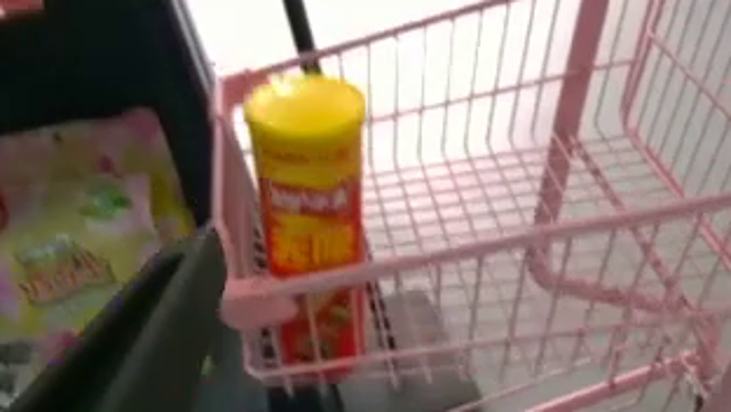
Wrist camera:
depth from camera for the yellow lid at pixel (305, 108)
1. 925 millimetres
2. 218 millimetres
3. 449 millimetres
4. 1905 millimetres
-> 3.
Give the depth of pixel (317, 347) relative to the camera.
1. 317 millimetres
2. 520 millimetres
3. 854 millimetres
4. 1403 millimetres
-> 2.
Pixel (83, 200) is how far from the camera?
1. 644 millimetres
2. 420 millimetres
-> 1.
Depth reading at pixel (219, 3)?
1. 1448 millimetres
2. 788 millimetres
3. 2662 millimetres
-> 3.
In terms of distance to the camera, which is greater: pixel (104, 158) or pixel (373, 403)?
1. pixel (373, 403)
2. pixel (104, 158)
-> 1.
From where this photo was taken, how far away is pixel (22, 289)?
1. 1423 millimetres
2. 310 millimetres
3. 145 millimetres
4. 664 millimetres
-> 4.
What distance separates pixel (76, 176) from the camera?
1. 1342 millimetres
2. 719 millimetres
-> 2.
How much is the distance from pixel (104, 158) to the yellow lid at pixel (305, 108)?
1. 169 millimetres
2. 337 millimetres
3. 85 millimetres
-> 2.
